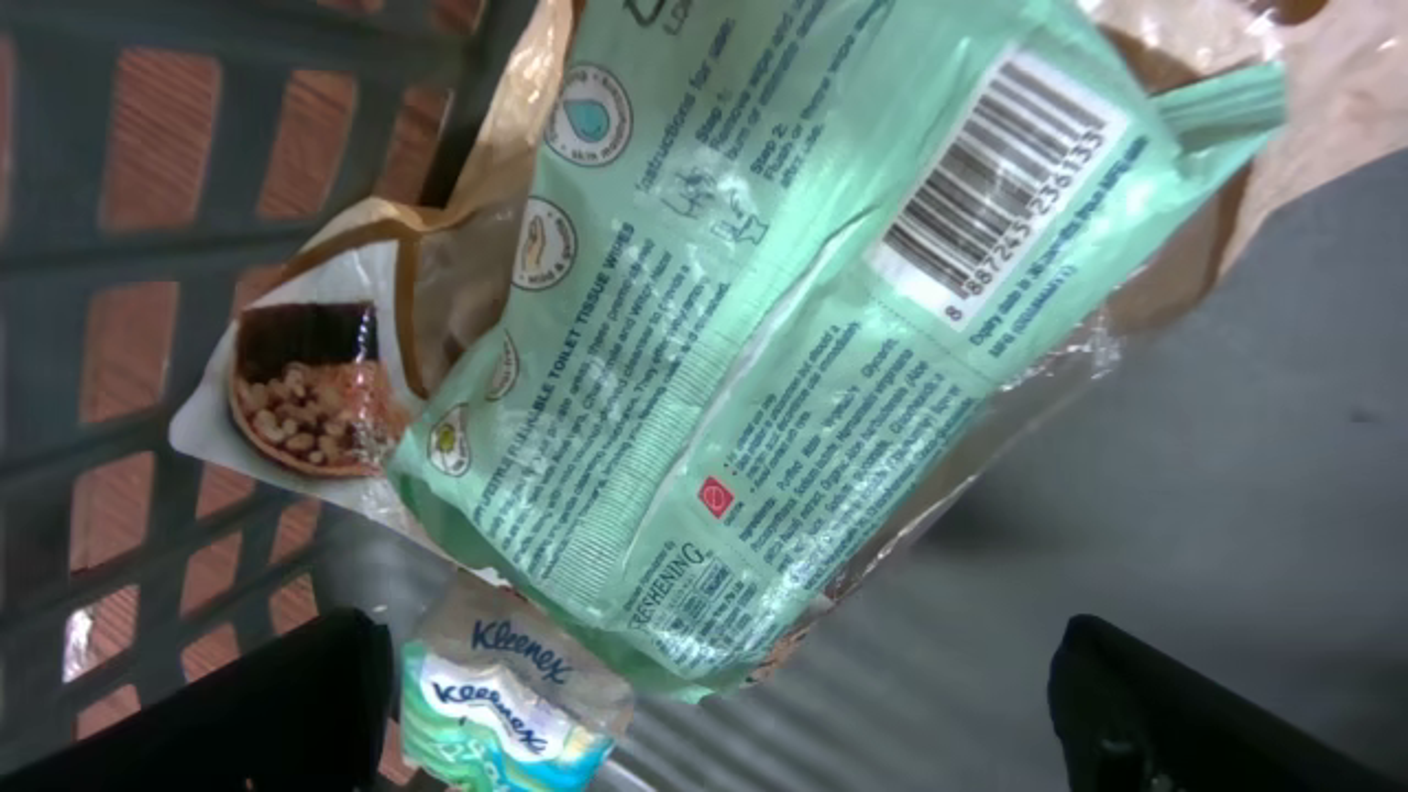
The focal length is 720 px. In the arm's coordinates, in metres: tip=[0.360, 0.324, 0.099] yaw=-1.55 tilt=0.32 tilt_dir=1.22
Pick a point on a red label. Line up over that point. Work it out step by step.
Red label: at (716, 496)
Spot straight below the gripper: (739, 569)
Offset right in the image ≈ -0.004 m
Offset up in the image ≈ 0.013 m
Image right, in the arm's axes = (cos(yaw), sin(yaw)) = (cos(-1.55), sin(-1.55)) = (0.021, -1.000)
Image up, in the arm's axes = (-sin(yaw), cos(yaw)) = (1.000, 0.021)
Move = offset right × image right + offset up × image up = -0.004 × (0.021, -1.000) + 0.013 × (1.000, 0.021) = (0.013, 0.004) m
New position = tip + move = (0.360, 0.324) + (0.013, 0.004) = (0.373, 0.328) m
Length of the move = √(0.013² + 0.004²) = 0.014 m
Lined up before the move (within 0.02 m)? 0.014 < 0.02, so yes
